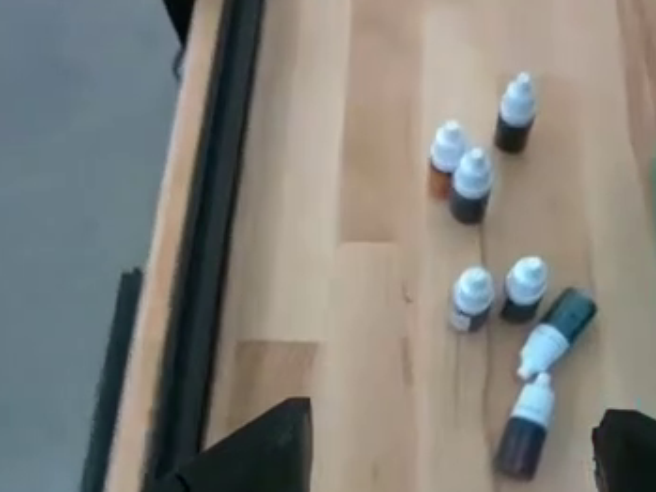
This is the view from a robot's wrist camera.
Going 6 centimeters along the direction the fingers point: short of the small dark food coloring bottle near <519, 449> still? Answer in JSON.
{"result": true}
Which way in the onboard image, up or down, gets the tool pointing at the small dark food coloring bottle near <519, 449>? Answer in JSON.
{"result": "down"}
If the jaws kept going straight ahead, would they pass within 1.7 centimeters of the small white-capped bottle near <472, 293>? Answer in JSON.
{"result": false}
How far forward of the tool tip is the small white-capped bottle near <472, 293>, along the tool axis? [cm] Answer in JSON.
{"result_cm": 15.5}
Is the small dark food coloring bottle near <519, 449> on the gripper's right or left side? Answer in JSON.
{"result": "right"}
